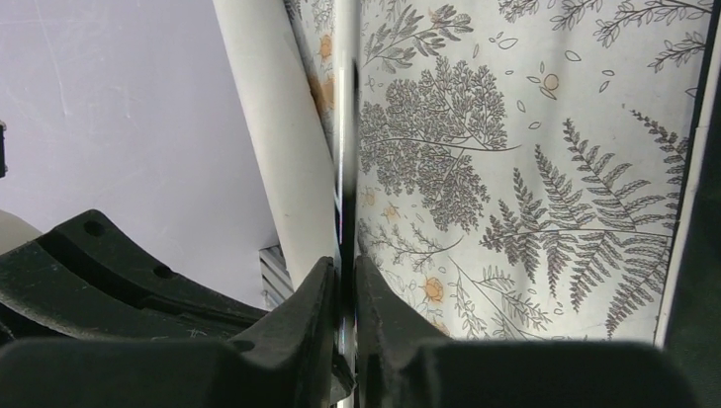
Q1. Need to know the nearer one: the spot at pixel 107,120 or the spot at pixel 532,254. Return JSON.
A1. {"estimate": "spot at pixel 532,254"}

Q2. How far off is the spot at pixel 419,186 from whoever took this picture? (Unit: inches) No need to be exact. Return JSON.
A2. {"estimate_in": 12}

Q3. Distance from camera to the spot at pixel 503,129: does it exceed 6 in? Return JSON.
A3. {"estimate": true}

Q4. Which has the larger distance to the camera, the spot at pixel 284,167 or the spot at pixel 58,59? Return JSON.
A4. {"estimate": "spot at pixel 58,59"}

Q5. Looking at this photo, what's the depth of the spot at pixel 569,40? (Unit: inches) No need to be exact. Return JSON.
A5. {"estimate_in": 7}

